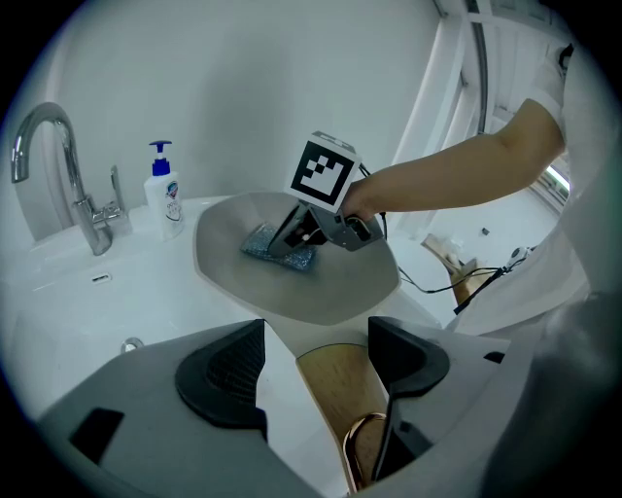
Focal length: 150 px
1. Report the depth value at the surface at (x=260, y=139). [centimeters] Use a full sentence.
The camera's distance to the surface at (x=260, y=139) comes out to 37.8 cm.
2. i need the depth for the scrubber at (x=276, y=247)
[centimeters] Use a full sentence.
The estimated depth of the scrubber at (x=276, y=247) from the camera is 23.0 cm.
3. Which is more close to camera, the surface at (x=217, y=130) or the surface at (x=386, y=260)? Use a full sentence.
In the comparison between the surface at (x=217, y=130) and the surface at (x=386, y=260), the closer to the camera is the surface at (x=386, y=260).
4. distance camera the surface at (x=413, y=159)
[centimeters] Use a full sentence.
In this image, the depth of the surface at (x=413, y=159) is roughly 75.4 cm.
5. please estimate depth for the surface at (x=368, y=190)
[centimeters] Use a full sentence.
Seen from the camera, the surface at (x=368, y=190) lies at a depth of 16.8 cm.
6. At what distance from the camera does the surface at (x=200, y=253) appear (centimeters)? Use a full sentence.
The surface at (x=200, y=253) has a depth from the camera of 13.9 cm.
